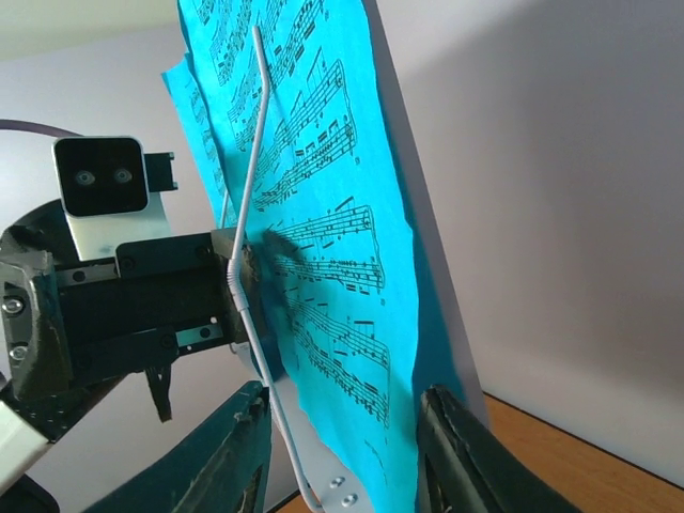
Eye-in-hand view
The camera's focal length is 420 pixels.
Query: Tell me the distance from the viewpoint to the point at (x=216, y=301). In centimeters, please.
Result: Around 24.4 cm
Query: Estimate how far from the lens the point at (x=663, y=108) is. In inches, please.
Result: Around 16.3 in
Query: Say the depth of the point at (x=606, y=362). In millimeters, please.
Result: Around 607 mm
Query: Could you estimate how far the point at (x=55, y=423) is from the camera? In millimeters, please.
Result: Around 315 mm
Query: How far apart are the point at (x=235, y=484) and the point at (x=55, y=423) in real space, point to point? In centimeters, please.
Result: Around 32.2 cm
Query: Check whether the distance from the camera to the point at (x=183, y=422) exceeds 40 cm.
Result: Yes
